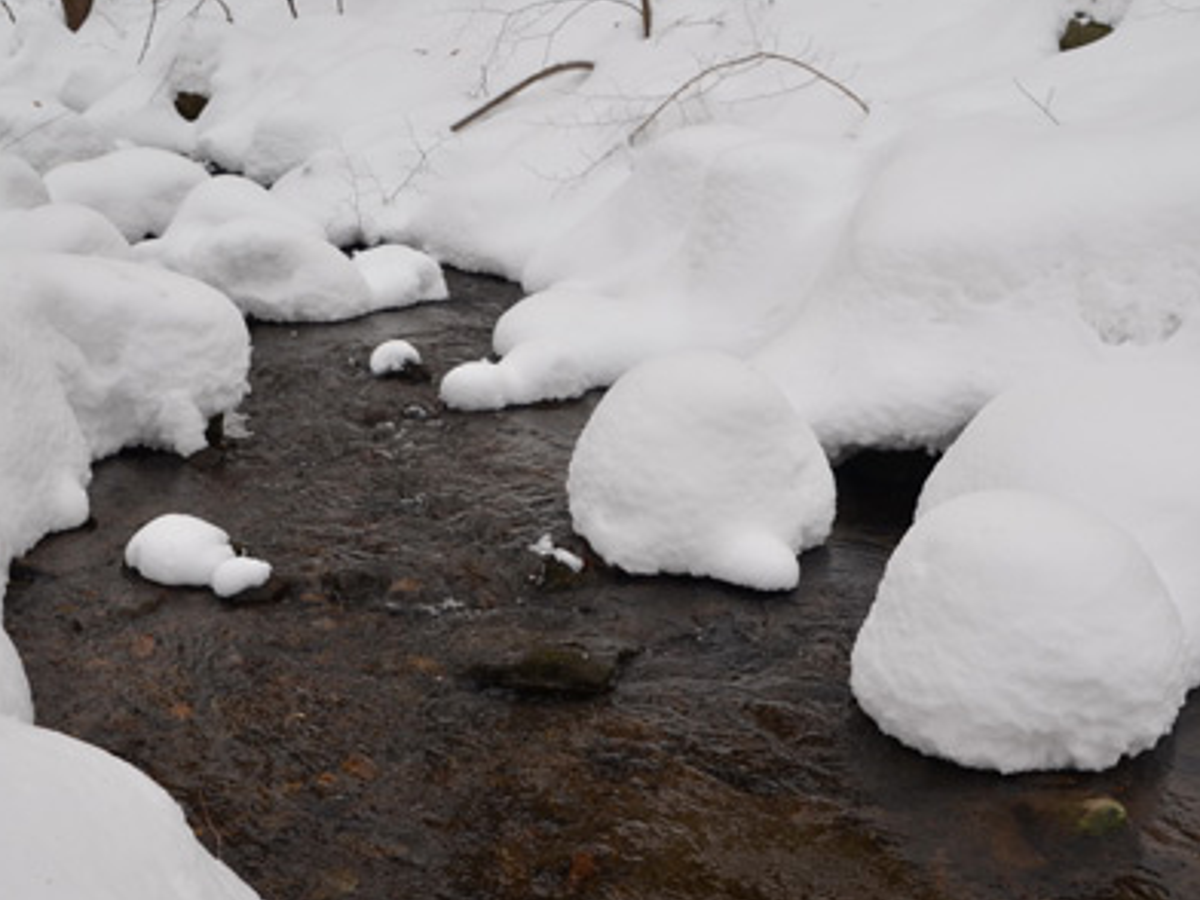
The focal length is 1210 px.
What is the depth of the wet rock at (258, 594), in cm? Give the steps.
Edge pixels: (230, 607), (293, 579)
Real size ≈ 32.6 cm
Apparent size = √((293 - 230)² + (607 - 579)²) = 69 px
Distance = focal length × real size / apparent size = 1210 × 32.6 / 69 = 571.7 cm
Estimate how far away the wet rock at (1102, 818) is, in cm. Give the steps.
Edge pixels: (1076, 816), (1128, 816)
Real size ≈ 18.8 cm
Apparent size = 1128 - 1076 = 52 px
Distance = focal length × real size / apparent size = 1210 × 18.8 / 52 = 437.5 cm
